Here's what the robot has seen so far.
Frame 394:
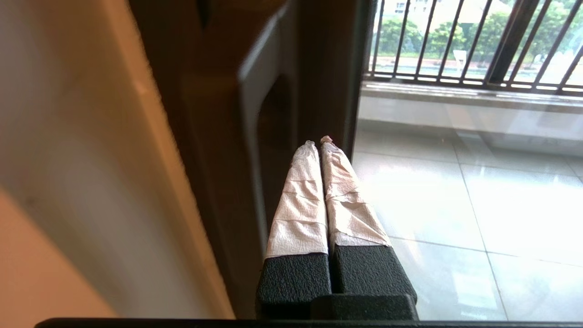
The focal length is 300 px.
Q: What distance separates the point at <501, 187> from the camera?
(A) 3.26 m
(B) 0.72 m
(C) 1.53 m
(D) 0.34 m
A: (C)
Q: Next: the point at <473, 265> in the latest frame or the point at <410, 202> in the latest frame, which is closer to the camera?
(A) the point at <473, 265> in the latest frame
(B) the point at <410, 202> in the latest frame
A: (A)
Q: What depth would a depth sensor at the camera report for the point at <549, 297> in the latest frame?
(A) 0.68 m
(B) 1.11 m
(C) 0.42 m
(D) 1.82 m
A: (B)
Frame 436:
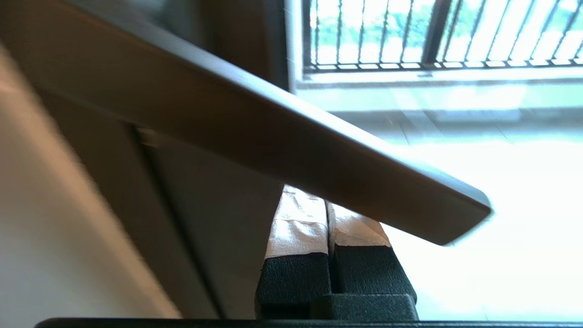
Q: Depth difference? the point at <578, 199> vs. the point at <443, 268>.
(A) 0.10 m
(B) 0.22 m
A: (B)
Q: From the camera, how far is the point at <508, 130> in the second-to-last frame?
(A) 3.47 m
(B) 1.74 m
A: (B)
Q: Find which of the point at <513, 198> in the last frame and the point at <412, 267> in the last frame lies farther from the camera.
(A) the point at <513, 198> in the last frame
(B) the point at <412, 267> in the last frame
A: (A)
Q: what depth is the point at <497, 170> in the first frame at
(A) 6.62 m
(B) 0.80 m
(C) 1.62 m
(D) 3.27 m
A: (C)
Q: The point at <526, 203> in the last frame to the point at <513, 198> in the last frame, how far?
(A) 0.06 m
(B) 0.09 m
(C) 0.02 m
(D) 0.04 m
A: (A)
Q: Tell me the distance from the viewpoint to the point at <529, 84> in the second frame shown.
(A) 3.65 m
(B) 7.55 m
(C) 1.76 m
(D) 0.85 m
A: (C)
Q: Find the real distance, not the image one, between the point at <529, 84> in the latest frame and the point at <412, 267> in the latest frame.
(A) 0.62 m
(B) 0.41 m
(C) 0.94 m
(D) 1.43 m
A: (D)
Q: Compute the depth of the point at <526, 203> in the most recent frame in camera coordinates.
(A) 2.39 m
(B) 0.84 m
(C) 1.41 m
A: (C)
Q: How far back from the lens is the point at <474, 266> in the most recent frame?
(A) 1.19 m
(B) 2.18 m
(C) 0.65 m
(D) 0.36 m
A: (A)
